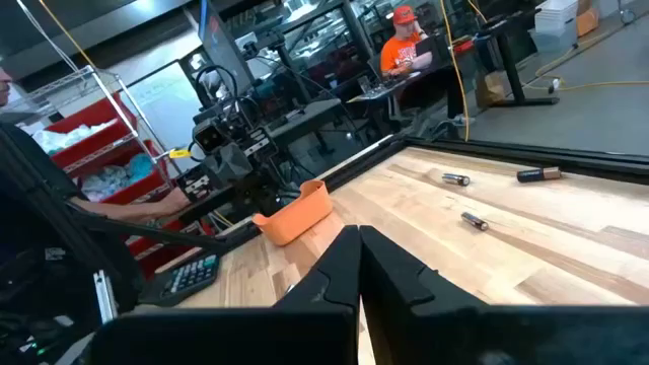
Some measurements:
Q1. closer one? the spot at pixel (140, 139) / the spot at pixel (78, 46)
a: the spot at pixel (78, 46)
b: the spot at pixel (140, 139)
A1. b

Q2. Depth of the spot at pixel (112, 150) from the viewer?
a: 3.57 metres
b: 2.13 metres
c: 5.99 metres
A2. b

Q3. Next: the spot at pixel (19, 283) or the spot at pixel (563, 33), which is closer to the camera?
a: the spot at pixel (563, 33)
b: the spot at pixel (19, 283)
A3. b

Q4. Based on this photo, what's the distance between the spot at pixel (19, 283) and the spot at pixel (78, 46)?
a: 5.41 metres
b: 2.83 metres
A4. b

